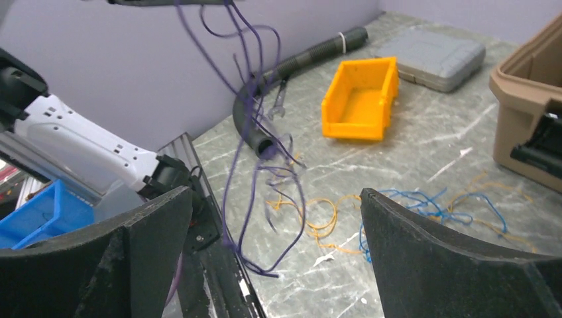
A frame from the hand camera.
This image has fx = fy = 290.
Input: What depth does the camera see the tan case near (535, 59) at? (Unit: mm) Tell me briefly.
Output: The camera sees the tan case near (535, 59) at a depth of 353 mm.
Input: Is the tan case near (535, 59) on the gripper's right or left side? Tell me briefly.
Output: Measured against the claw, the tan case near (535, 59) lies right.
